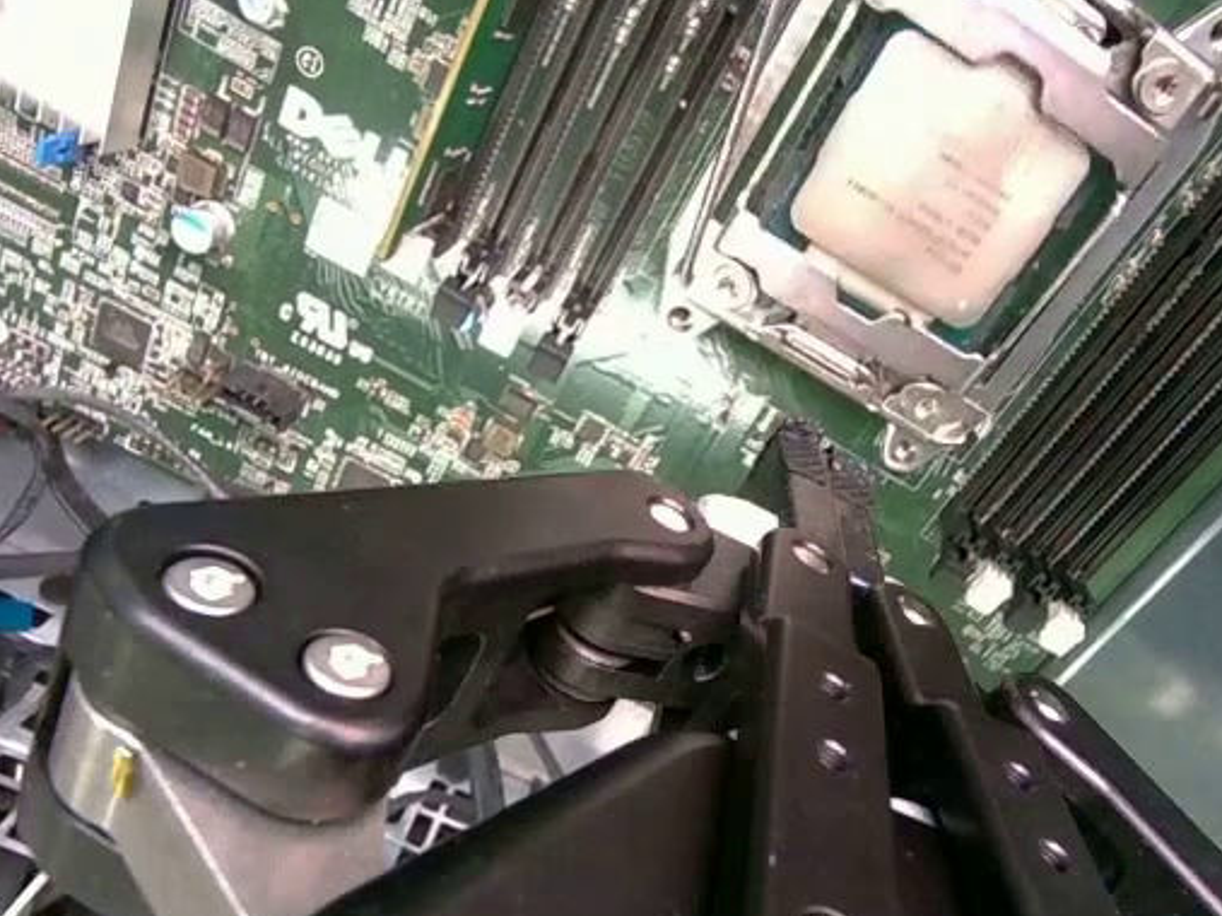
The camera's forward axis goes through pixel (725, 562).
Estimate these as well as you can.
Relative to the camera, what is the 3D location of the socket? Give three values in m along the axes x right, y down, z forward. 0.068, -0.084, 0.167
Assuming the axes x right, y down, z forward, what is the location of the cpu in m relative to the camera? 0.042, -0.070, 0.170
